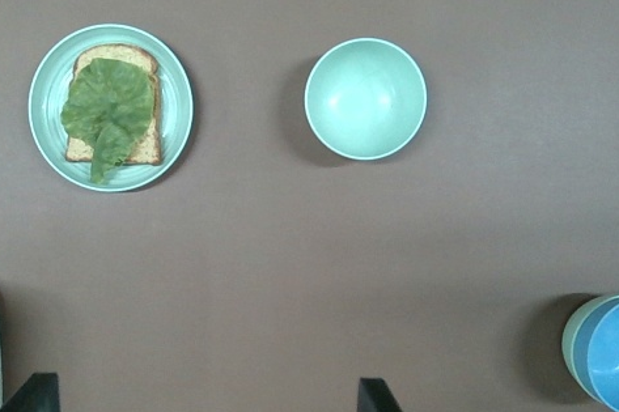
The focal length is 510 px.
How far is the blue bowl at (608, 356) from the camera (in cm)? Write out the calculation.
True span ~ 12.1 cm
Opposite edges: (608, 296), (608, 407)
Span in pixels = 407 - 296 = 111 px
Distance from the camera = focal length * true span / span in pixels = 510 * 12.1 / 111 = 55.6 cm
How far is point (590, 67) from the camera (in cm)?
60.4
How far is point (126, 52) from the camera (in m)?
0.603
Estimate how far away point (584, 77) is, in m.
0.605
